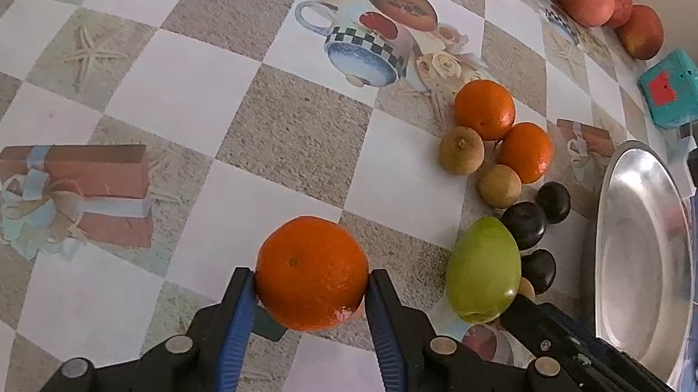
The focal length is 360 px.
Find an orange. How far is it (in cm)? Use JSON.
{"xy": [311, 273], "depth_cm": 10.6}
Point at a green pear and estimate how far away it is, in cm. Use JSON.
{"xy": [482, 276], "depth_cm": 14.6}
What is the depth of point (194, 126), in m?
0.167
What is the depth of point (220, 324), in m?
0.084
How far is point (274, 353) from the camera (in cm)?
14.5
